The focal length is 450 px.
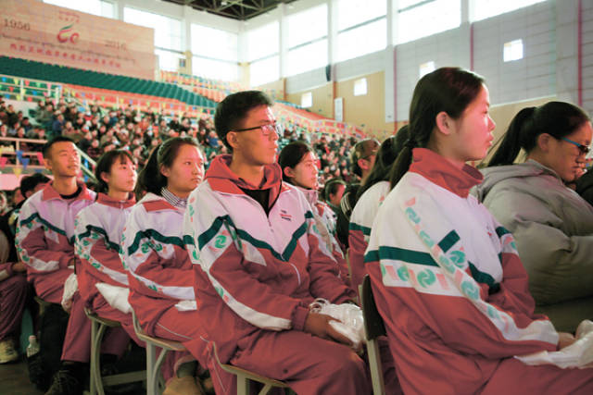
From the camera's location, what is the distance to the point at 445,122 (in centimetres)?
127

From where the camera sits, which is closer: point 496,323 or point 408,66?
point 496,323

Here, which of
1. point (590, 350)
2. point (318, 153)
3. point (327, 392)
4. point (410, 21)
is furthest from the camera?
point (410, 21)

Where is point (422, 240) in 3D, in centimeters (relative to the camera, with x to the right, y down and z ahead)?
(32, 11, 114)

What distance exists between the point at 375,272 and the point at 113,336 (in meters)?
2.38

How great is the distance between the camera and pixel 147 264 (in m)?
2.27

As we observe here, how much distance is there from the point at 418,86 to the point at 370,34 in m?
19.7

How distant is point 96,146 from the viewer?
9.31m

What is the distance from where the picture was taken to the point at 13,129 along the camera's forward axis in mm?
8773

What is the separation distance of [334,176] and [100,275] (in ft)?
32.8

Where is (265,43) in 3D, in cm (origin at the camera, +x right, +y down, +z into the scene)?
(-169, -843, 2462)

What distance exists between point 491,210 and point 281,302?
2.80 feet

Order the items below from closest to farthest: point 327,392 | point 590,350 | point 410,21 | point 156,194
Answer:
point 590,350
point 327,392
point 156,194
point 410,21

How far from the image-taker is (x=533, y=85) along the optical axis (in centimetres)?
1434

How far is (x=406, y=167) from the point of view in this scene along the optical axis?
1.41 m

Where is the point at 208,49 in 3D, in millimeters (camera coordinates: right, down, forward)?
(-4778, -8006, 24422)

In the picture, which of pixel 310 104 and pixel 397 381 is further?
pixel 310 104

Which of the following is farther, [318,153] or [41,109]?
[318,153]

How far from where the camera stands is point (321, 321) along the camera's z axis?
1482 mm

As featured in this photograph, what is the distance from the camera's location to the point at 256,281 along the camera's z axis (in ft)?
5.12

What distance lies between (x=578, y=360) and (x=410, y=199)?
21.2 inches

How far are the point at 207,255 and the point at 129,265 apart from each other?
2.93 feet

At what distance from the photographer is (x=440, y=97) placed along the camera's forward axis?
1.26 m
